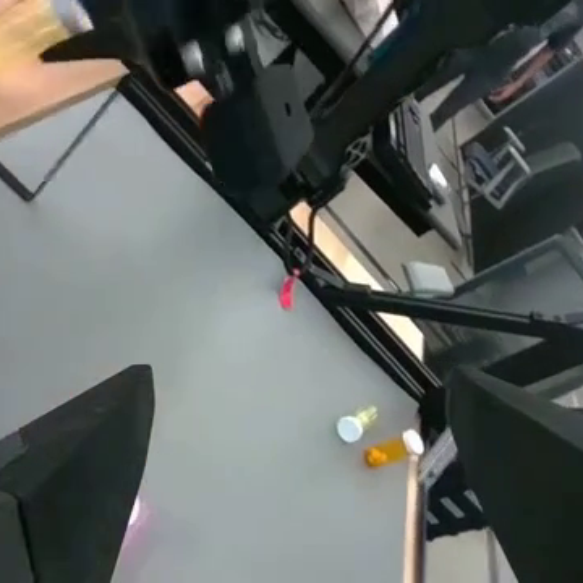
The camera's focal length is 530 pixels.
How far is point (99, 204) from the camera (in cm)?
47.8
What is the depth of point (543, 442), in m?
0.076
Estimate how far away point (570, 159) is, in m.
3.639
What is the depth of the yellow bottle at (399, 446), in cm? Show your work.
Physical size ~ 6.5 cm
Edge pixels: (364, 458), (421, 439)
Size in the image = sqrt((421 - 364)**2 + (458 - 439)**2) = 60 px
Distance from the camera = focal length * physical size / size in the image = 530 * 6.5 / 60 = 57.4 cm
